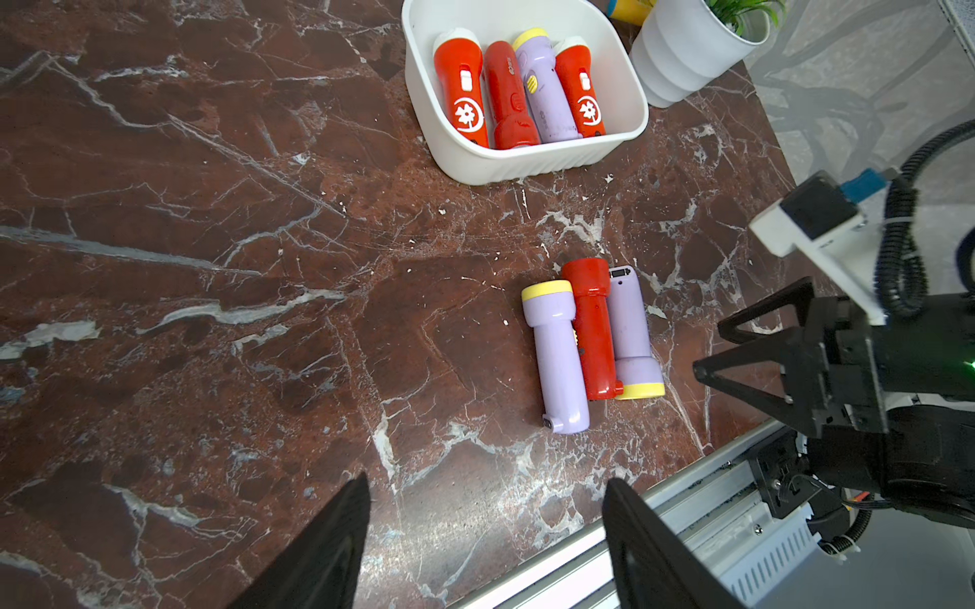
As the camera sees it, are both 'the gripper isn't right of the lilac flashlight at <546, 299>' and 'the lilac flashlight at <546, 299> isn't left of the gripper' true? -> yes
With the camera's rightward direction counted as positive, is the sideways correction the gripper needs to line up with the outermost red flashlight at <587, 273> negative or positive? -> positive
